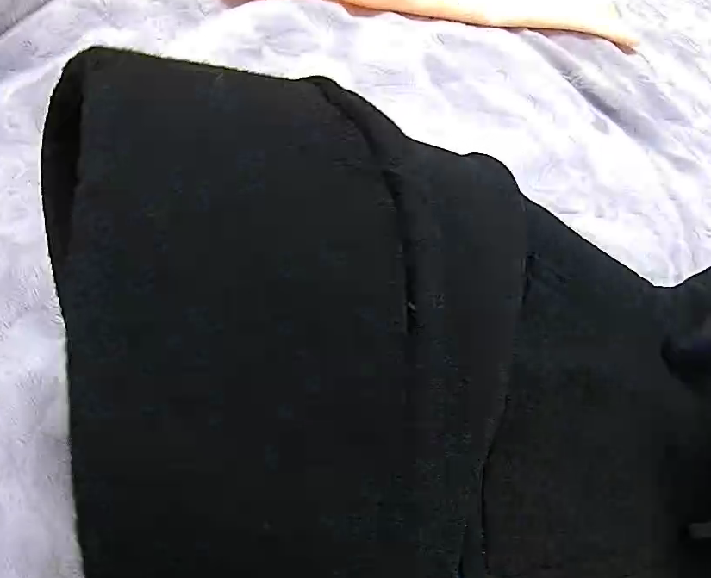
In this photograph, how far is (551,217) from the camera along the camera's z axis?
22.0cm

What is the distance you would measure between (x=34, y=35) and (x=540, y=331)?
28.3 centimetres

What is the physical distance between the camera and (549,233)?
0.211 m

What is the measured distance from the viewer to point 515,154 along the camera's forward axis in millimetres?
272

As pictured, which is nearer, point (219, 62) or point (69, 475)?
point (69, 475)

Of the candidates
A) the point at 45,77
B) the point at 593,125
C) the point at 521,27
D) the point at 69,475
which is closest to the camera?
the point at 69,475

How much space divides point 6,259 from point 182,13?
7.06 inches

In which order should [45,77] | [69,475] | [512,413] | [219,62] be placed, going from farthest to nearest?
[219,62] > [45,77] > [512,413] > [69,475]

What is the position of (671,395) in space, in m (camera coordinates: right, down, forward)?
(0.132, 0.039, 0.192)

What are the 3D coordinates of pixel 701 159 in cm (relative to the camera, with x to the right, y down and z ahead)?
(26.5, -11.6, 34.8)

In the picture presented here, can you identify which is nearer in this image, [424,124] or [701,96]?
[424,124]

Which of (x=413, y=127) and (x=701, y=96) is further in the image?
(x=701, y=96)

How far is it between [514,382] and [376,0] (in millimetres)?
275

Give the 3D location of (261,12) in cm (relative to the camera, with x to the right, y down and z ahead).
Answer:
(-5.5, -16.4, 27.9)

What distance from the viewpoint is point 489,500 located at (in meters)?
0.137

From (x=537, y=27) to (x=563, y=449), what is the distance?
34.7cm

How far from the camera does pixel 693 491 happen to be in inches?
6.63

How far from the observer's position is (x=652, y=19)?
0.503 metres

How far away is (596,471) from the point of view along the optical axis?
0.515 ft

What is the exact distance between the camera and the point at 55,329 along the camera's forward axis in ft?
0.502

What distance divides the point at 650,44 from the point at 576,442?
18.33 inches

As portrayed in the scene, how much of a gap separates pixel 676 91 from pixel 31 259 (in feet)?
1.618

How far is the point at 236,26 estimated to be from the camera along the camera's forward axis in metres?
0.266
